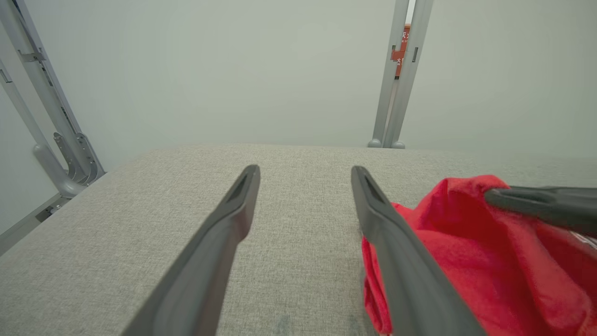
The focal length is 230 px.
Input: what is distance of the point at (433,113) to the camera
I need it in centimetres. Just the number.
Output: 62.9
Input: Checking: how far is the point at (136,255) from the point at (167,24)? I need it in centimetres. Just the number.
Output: 59.9
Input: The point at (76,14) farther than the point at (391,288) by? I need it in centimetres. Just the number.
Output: 49.8
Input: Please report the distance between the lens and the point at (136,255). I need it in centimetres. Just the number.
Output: 20.8
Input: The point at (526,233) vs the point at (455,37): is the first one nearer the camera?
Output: yes
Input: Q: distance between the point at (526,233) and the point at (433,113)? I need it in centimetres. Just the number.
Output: 58.8
